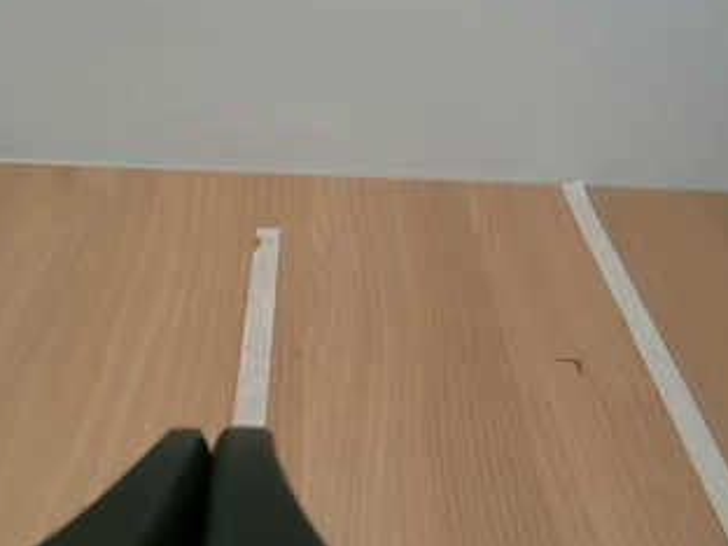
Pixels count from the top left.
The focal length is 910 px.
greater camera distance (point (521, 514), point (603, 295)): Point (603, 295)
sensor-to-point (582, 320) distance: 400 millimetres
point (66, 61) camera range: 451 millimetres
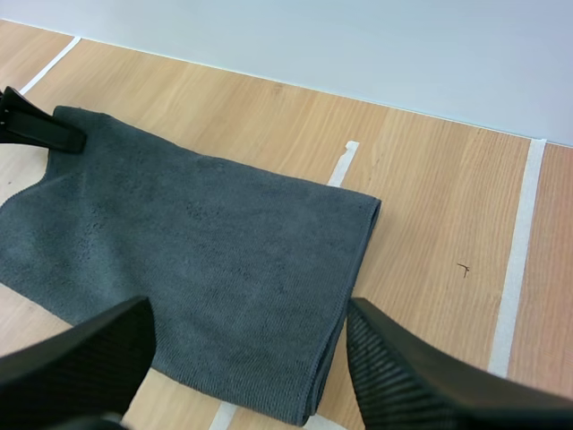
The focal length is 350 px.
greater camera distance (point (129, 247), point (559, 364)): Point (129, 247)
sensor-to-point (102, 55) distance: 480 millimetres
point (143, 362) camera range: 104 millimetres
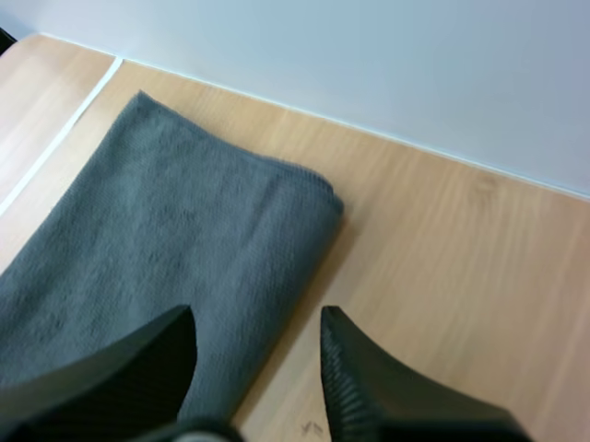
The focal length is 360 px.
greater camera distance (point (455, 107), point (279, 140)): Point (279, 140)
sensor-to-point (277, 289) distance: 174 millimetres
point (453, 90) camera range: 143 millimetres
